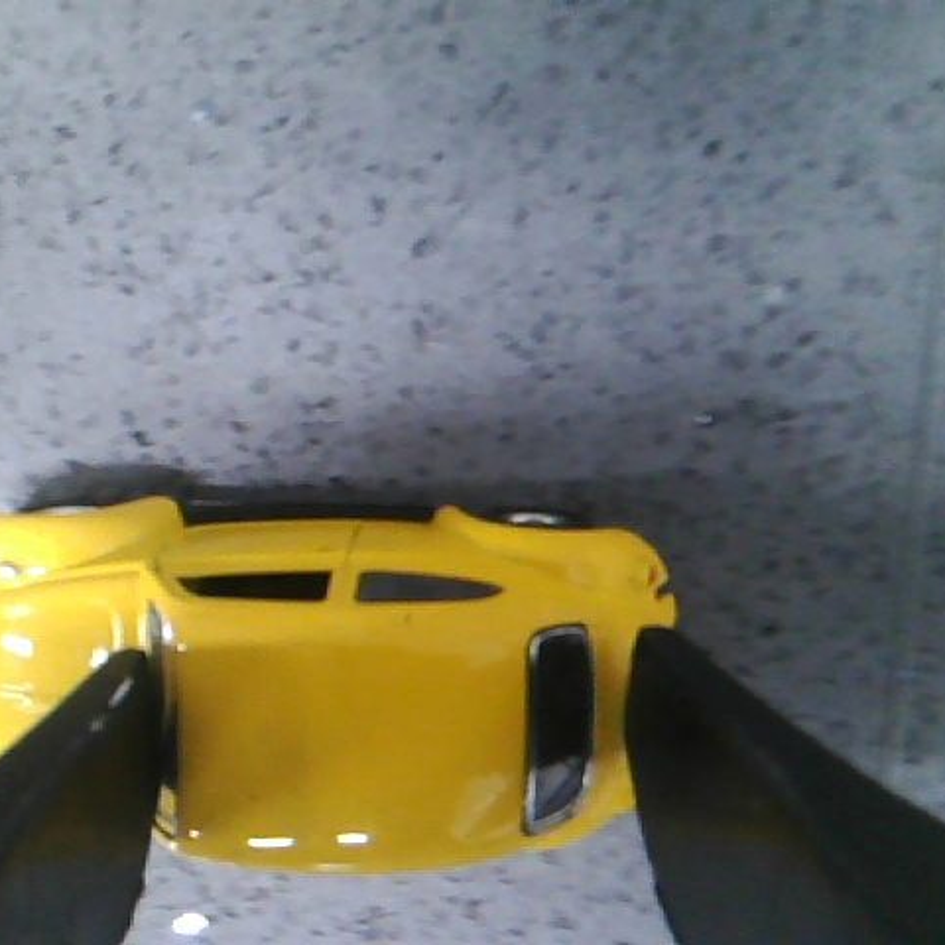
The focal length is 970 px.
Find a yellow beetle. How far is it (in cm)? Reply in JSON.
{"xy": [394, 693], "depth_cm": 11.4}
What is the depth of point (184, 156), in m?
0.146
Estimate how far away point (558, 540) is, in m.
0.130
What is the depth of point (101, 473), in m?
0.151
